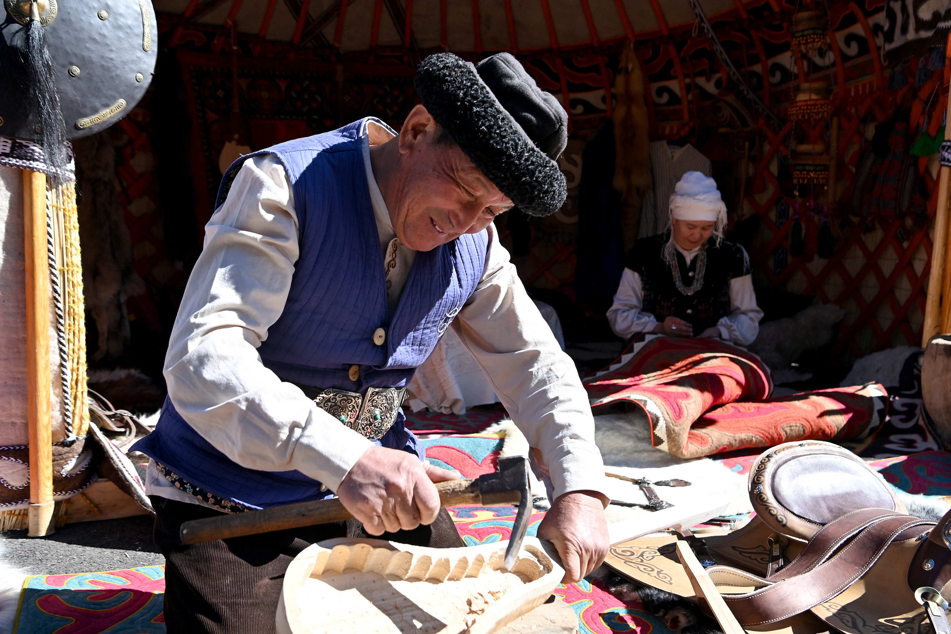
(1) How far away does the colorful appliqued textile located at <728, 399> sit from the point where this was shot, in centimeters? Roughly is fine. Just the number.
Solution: 318
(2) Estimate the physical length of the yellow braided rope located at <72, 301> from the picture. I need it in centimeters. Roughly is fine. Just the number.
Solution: 56
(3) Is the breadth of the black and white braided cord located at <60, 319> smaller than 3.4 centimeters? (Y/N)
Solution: Y
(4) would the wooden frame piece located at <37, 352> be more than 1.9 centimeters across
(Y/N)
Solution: Y
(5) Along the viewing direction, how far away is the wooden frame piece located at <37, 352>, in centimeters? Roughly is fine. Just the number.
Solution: 224
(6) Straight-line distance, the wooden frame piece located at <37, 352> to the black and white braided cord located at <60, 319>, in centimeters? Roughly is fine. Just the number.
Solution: 9
